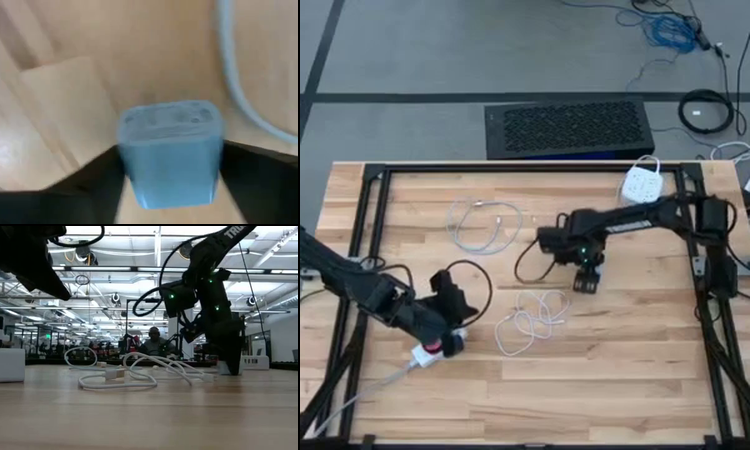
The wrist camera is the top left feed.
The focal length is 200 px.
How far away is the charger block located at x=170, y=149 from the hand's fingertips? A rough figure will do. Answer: About 1 inch.
